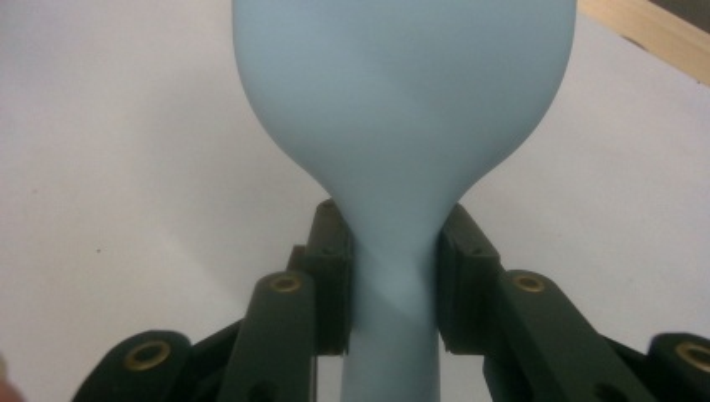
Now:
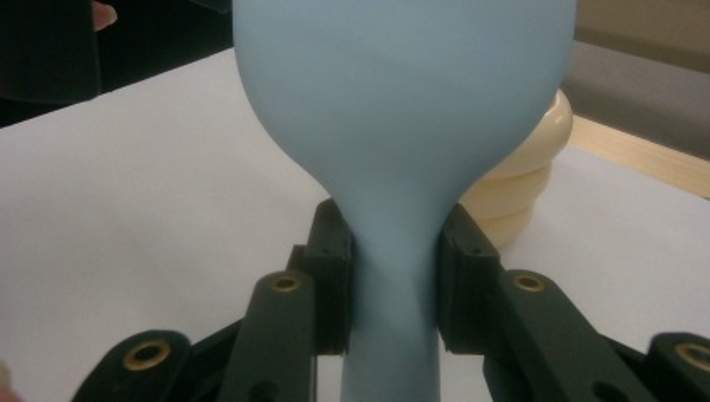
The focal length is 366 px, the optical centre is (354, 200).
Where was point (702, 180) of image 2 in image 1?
[627, 18]
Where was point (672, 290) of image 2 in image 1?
[548, 119]
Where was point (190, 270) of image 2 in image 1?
[59, 87]
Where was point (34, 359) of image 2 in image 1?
out of view
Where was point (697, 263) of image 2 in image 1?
[581, 96]
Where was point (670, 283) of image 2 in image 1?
[549, 113]
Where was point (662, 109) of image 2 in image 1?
out of view
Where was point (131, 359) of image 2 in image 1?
on the gripper
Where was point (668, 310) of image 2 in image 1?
[538, 136]
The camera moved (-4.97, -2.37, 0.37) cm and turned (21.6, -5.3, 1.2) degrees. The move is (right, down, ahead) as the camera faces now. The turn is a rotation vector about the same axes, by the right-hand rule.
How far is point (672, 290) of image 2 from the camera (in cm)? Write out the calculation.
In image 1: (548, 119)
Lens distortion: small
Without the rotation = (548, 119) rotated by (-21.6, 5.3, -1.2) degrees = (590, 254)
Parallax in x = 590 - 672 = -82 px
Pixels from centre = 590 - 354 = 236 px
Depth = (focal length · move right - pixels from centre · move ahead) / parallax = (366 · (-4.97) - 236 · 0.37) / (-82) = (-1819.02 - 87.32) / (-82) = -1906.34 / (-82) = 23.2 cm
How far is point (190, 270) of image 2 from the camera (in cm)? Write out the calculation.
In image 1: (59, 87)
Lens distortion: small
Without the rotation = (59, 87) rotated by (-21.6, 5.3, -1.2) degrees = (120, 236)
Parallax in x = 120 - 190 = -70 px
Pixels from centre = 120 - 354 = -234 px
Depth = (focal length · move right - pixels from centre · move ahead) / parallax = (366 · (-4.97) - (-234) · 0.37) / (-70) = (-1819.02 - (-86.58)) / (-70) = -1732.44 / (-70) = 24.7 cm
